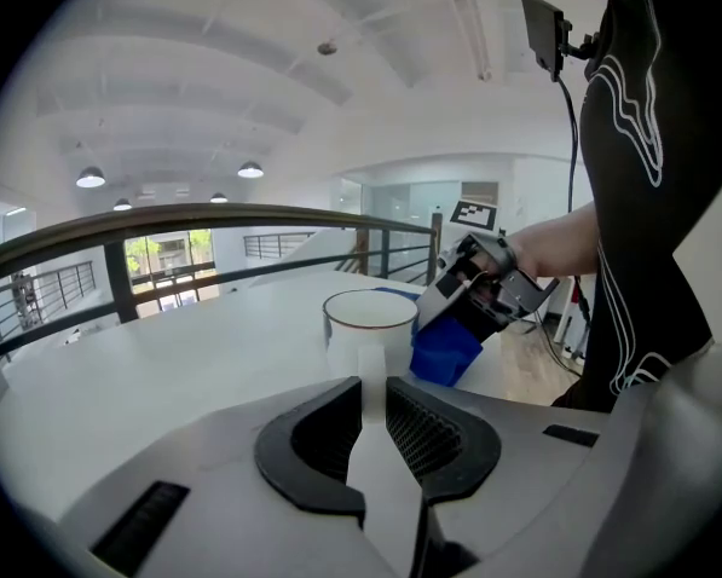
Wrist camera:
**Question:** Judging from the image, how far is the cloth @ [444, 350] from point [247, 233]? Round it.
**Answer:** About 8.0m, straight-line.

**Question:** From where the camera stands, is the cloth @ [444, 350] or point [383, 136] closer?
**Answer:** Pretty sure it's the cloth @ [444, 350].

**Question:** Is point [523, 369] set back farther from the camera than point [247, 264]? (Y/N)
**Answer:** N

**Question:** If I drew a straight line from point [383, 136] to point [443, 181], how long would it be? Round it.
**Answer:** roughly 2.2m

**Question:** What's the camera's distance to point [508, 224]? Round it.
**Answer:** 3.3m or so.

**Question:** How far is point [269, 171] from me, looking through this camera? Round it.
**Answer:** It's roughly 4.8m from the lens.

